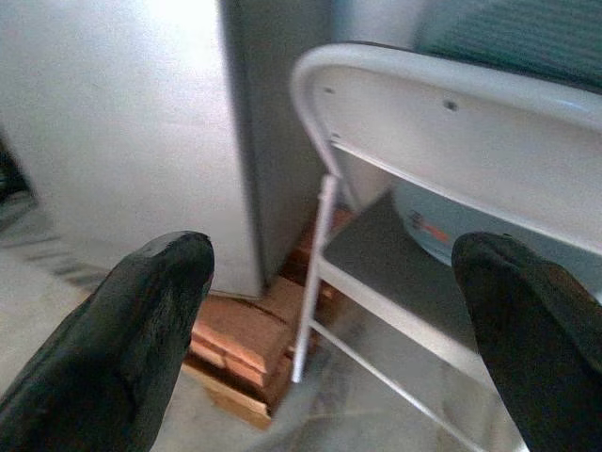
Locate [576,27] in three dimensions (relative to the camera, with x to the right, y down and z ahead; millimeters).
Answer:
(171, -120, 235)

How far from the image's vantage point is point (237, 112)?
521 mm

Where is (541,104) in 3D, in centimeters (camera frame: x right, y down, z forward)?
(16.9, -8.1, 26.5)

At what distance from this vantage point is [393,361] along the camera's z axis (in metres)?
0.839

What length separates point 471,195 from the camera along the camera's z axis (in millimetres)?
402

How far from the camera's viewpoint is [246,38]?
487mm

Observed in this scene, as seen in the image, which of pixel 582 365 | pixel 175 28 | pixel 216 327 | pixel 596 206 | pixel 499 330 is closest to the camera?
pixel 582 365

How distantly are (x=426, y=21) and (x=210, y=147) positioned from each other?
35.9 centimetres

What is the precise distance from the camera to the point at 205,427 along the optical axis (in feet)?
2.515

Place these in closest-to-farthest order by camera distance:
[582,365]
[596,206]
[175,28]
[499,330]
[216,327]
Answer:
[582,365] → [499,330] → [596,206] → [175,28] → [216,327]

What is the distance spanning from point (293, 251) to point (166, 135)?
0.403 m

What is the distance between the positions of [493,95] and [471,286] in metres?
0.242

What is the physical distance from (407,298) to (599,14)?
1.210 ft

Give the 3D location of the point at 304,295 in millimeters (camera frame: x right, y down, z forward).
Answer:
(7, 151, 772)

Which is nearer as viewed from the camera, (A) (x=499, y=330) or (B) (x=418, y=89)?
(A) (x=499, y=330)

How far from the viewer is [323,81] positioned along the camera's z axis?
0.417 m

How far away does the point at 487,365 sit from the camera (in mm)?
86

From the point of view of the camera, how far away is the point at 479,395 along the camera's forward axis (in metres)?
0.769

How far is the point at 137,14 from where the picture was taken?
46.8cm

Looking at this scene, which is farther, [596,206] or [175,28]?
[175,28]

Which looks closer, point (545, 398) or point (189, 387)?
point (545, 398)

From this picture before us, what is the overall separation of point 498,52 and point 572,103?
6.4 centimetres

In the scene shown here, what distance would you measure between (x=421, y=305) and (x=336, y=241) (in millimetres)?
162
